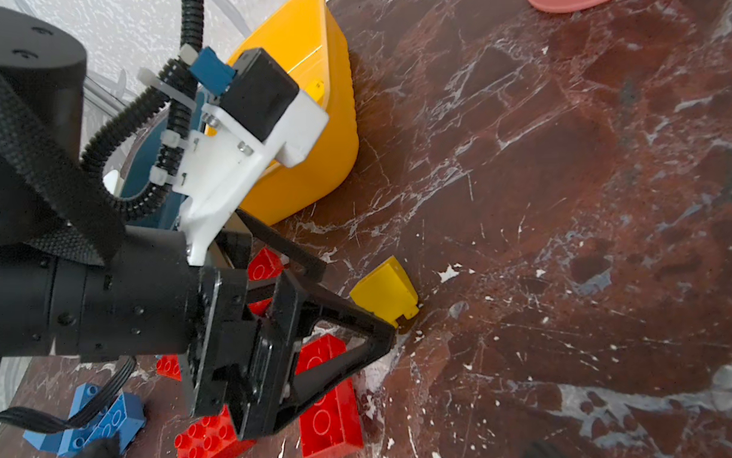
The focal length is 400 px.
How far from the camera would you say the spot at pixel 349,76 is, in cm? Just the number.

39.5

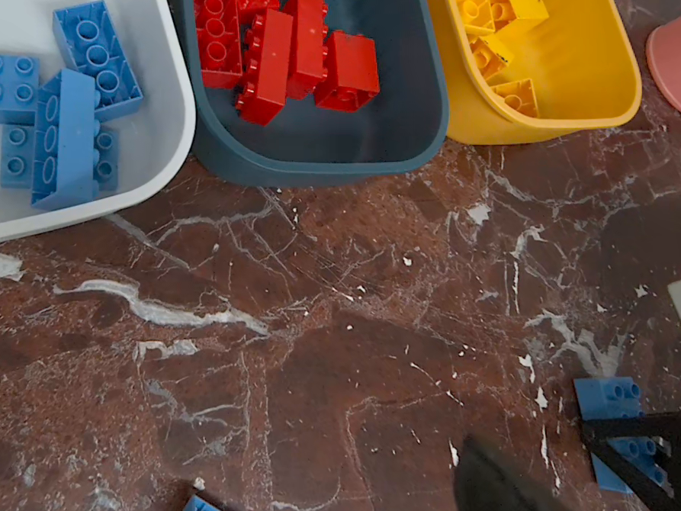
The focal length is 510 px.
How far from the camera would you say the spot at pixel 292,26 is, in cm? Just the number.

33.1

